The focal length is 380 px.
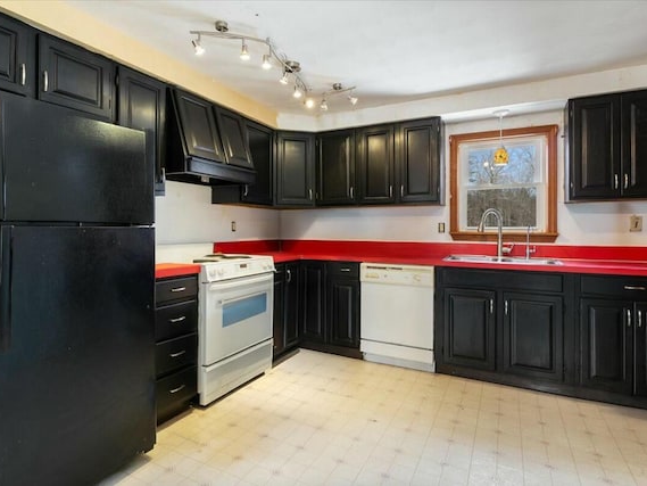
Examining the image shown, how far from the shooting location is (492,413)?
252cm

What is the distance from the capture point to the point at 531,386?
290 cm

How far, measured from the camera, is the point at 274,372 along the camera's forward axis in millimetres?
3179

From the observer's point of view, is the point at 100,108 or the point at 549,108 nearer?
the point at 100,108

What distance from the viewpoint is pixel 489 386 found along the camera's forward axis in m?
2.96

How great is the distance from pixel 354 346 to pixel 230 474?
1.83 metres

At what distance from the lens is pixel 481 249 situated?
11.7 ft

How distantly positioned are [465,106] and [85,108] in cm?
289

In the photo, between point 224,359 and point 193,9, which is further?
point 224,359

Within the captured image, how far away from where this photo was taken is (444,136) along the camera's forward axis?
3.62m

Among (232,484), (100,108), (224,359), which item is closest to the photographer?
(232,484)

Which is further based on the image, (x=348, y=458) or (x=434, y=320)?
(x=434, y=320)

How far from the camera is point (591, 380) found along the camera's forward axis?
8.89 ft

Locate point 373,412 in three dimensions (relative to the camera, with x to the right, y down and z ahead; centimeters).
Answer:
(33, 111, 251)

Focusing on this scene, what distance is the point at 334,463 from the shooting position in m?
1.97

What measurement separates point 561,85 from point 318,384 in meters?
3.00

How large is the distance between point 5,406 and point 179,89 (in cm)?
221

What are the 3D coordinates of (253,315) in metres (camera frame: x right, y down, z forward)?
(-0.56, 0.57, 2.99)

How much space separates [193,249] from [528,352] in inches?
108

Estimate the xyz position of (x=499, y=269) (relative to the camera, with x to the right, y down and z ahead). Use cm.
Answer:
(134, 20, 295)

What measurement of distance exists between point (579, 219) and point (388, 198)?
1581 mm

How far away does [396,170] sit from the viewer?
362 cm

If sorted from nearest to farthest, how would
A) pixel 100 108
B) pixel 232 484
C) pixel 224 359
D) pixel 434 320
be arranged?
pixel 232 484 < pixel 100 108 < pixel 224 359 < pixel 434 320
